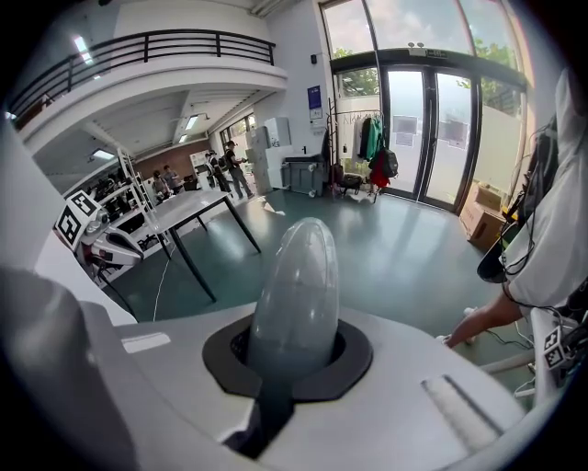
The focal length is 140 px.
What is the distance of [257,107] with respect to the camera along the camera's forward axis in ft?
9.803

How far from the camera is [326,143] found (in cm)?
237.3

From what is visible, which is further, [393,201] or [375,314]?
[393,201]

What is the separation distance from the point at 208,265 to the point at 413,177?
3410mm

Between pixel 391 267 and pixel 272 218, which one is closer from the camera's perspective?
pixel 391 267

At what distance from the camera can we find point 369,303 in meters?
0.890

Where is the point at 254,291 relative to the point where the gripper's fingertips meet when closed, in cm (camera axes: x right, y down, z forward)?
(-32.8, 44.8, 99.4)

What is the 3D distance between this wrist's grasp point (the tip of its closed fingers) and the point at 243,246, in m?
1.654

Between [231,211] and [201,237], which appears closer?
[231,211]

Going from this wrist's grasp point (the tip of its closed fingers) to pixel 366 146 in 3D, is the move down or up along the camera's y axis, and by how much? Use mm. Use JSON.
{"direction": "up", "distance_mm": 1349}

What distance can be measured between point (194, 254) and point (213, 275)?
61.1 cm

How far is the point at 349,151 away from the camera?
232.4cm

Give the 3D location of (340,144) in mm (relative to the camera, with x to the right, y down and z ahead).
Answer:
(889, -1691, 2378)

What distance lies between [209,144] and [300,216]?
6.750m

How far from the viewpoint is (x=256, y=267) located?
4.354ft

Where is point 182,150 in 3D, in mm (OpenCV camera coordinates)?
(-5101, -3704, 4756)

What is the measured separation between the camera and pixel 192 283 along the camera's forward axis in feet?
3.911

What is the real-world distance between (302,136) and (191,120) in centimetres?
289.4

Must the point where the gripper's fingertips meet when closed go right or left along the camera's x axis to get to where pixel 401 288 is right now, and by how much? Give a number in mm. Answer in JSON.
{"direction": "right", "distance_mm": 871}

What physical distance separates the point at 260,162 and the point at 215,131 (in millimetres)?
4018

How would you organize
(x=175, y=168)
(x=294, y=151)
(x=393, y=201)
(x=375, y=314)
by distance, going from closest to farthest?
1. (x=375, y=314)
2. (x=393, y=201)
3. (x=294, y=151)
4. (x=175, y=168)

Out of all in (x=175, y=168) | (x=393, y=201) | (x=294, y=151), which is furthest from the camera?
(x=175, y=168)

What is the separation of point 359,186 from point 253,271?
2226 millimetres

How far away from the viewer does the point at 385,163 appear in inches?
71.88

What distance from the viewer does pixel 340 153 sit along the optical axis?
97.58 inches

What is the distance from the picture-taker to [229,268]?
1.347 meters

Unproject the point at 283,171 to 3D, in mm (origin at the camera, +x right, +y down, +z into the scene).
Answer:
(-257, -1385, 3040)
